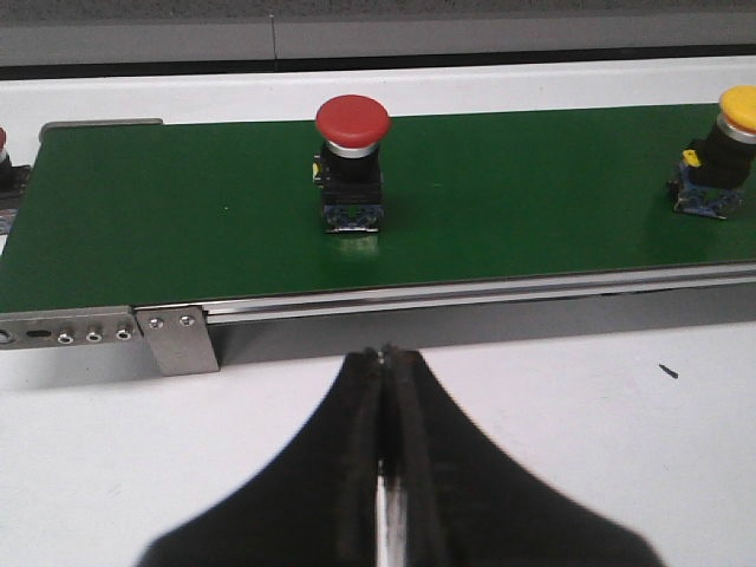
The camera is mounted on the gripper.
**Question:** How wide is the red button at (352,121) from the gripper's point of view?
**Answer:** Around 3.9 cm across.

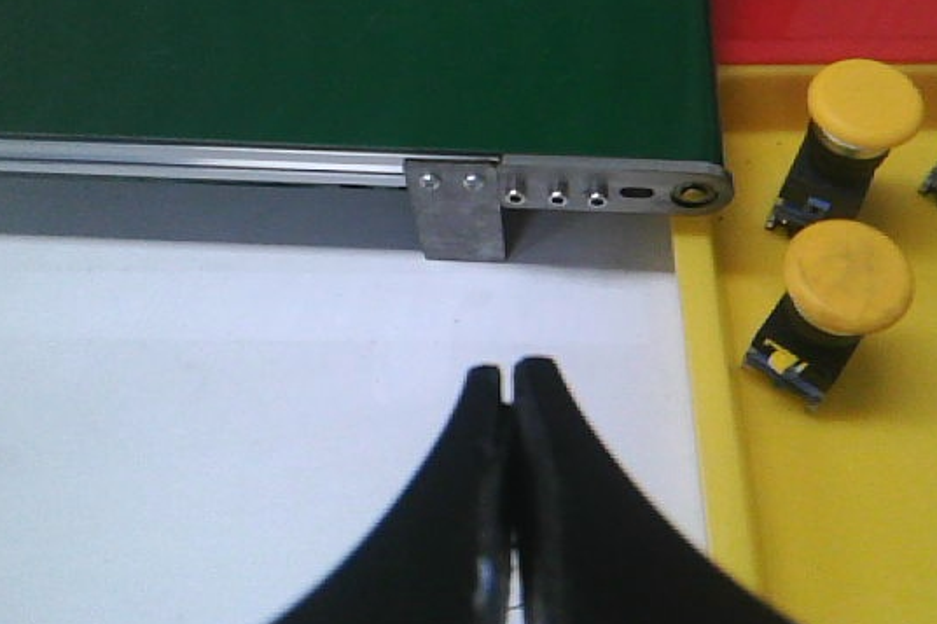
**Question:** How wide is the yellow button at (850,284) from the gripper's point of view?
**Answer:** Around 3.6 cm across.

